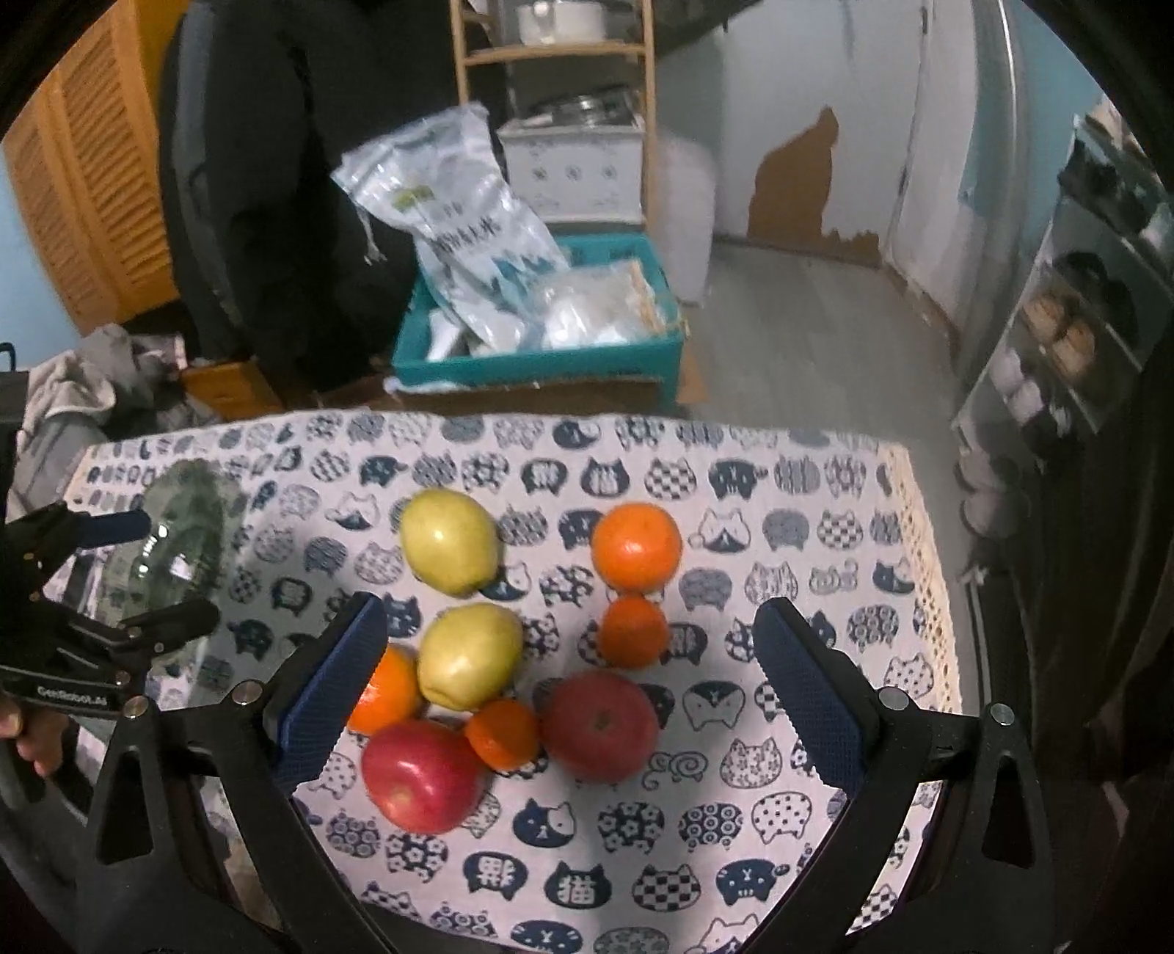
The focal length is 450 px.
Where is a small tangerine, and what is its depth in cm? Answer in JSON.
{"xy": [503, 734], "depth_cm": 23.3}
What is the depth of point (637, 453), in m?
0.37
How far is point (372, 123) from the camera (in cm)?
43.6
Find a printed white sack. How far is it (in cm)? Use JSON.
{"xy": [456, 243], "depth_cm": 49.6}
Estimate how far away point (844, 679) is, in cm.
7.1
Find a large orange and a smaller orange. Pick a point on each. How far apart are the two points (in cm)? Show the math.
Large orange: pixel (386, 694), depth ≈ 24.2 cm
Smaller orange: pixel (634, 630), depth ≈ 27.0 cm
Gap across the image ≈ 15.9 cm
Depth gap = 27.0 - 24.2 = 2.8 cm
Total distance = √(gap across the image² + depth gap²) = √(15.9² + 2.8²) = 16.1 cm
